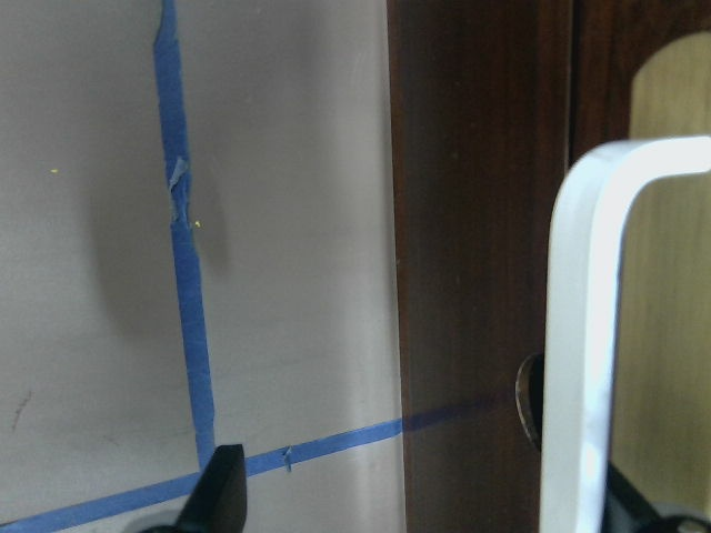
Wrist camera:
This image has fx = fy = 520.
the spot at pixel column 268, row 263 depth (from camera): 0.248 metres
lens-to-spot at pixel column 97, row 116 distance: 0.206 metres
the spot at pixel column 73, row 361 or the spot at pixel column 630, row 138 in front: the spot at pixel column 630, row 138
